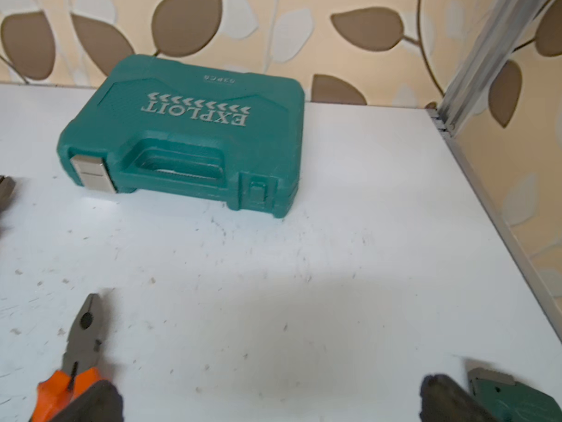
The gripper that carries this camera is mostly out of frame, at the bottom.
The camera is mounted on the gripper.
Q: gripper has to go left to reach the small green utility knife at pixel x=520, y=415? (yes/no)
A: no
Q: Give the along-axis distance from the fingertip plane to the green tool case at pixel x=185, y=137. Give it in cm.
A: 27.2 cm
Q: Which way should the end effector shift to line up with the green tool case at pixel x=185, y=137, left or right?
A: left
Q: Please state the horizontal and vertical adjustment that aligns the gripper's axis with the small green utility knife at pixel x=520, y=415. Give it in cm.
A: 18.6 cm right, 13.8 cm down
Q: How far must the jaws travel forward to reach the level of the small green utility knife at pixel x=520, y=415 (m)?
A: 0.088 m
